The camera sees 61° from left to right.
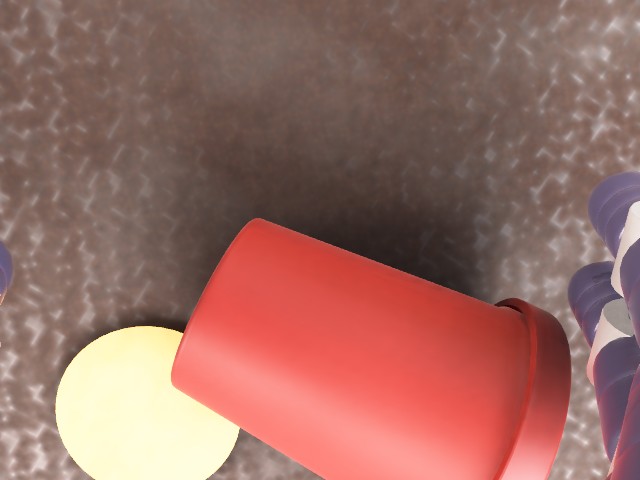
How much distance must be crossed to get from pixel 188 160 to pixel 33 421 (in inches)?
3.78

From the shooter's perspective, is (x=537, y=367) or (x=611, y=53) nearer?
(x=537, y=367)

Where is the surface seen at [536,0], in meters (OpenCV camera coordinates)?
(0.062, -0.069, 0.156)

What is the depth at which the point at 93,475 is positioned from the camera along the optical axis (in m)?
0.169

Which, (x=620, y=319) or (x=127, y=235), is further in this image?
(x=127, y=235)

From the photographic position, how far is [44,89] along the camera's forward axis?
154mm

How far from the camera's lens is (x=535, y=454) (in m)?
0.107

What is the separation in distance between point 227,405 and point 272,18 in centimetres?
10.5

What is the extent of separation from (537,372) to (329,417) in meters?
0.045

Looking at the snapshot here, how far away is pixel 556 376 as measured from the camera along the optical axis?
0.374 ft

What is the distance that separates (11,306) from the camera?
0.164 metres

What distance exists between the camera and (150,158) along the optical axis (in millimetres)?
158

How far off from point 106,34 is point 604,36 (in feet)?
0.468

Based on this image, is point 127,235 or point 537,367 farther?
point 127,235

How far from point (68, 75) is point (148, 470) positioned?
0.121 meters

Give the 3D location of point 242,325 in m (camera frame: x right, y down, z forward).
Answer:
(-0.017, 0.018, 0.117)

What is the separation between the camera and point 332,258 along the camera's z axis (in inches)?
5.12

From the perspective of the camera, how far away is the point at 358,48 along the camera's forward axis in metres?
0.156

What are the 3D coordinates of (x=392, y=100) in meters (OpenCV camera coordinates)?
(0.021, -0.041, 0.159)

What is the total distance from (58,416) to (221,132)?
0.099 meters

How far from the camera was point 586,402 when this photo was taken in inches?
7.04
